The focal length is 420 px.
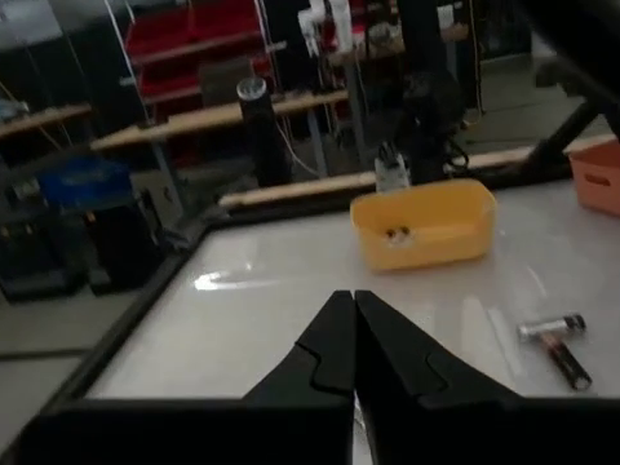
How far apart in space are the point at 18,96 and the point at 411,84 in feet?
15.52

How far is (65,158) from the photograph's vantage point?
3491 mm

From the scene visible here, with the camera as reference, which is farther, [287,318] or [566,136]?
[566,136]

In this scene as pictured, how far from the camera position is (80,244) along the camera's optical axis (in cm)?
250.8

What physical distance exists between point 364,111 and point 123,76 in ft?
7.77

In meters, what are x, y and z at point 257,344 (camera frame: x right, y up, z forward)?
(-0.051, -0.108, 0.404)

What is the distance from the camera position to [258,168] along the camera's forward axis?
1.74 metres

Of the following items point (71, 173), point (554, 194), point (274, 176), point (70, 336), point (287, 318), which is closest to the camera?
point (287, 318)

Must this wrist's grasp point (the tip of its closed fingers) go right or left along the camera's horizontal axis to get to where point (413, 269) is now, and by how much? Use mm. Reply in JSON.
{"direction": "right", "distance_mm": 105}

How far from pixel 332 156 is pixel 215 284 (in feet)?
9.82

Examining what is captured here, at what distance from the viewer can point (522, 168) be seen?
601 mm

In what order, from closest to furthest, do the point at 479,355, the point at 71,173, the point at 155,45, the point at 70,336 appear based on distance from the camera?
the point at 479,355 < the point at 70,336 < the point at 71,173 < the point at 155,45

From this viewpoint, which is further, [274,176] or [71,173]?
[71,173]

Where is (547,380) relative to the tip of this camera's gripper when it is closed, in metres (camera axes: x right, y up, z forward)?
(0.159, -0.086, 0.186)

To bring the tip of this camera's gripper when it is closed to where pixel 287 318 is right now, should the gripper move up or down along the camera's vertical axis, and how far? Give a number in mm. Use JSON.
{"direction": "down", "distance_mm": 69}

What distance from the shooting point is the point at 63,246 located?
2.58 m

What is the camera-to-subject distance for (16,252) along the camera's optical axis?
2561mm

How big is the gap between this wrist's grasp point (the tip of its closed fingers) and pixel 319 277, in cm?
38.4

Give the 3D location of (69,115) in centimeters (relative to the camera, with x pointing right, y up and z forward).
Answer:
(-212.8, 103.1, 367.8)

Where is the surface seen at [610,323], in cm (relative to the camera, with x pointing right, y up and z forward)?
(24.0, -7.3, 33.0)

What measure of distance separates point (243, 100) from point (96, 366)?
4.545 feet

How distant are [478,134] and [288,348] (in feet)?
11.72

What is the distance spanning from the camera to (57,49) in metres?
3.86

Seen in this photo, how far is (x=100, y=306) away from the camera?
2.34 metres

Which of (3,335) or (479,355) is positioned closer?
(479,355)

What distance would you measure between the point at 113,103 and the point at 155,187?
3.305 feet

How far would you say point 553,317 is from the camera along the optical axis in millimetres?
350
